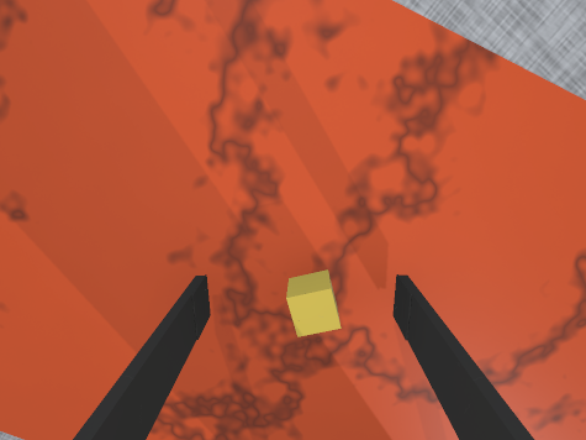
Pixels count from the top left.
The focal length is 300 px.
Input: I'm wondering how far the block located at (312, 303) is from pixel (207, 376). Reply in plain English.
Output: The block located at (312, 303) lies at a distance from pixel (207, 376) of about 0.080 m.
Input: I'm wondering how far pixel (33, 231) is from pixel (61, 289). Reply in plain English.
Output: Pixel (33, 231) lies at a distance from pixel (61, 289) of about 0.031 m.
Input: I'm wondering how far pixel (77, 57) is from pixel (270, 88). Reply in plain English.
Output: Pixel (77, 57) lies at a distance from pixel (270, 88) of about 0.079 m.
